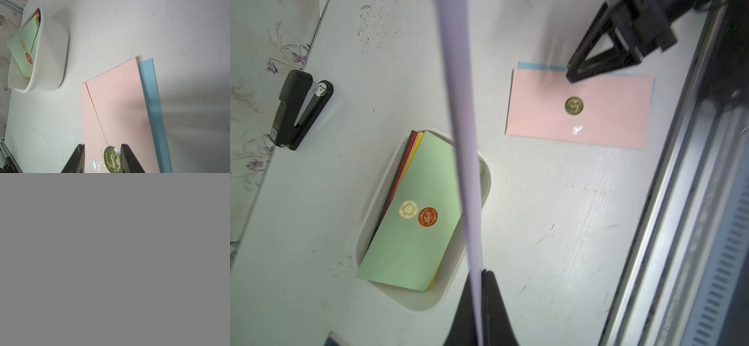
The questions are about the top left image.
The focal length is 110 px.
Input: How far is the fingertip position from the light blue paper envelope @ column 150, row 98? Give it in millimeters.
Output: 72mm
